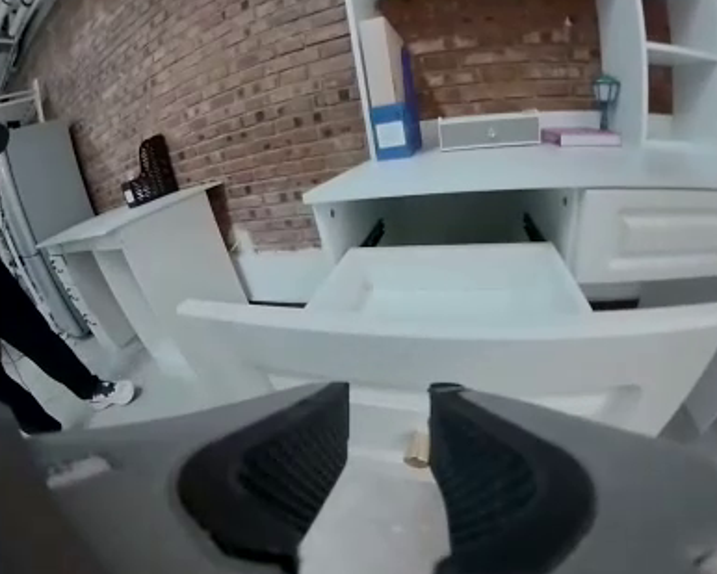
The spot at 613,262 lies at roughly 301 mm from the camera.
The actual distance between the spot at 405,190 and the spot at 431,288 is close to 190 mm.
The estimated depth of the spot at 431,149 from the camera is 669 mm.
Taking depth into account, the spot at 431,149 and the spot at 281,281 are 1021 mm apart.
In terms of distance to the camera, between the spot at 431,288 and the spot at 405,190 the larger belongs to the spot at 431,288.
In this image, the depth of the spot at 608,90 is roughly 453 mm.
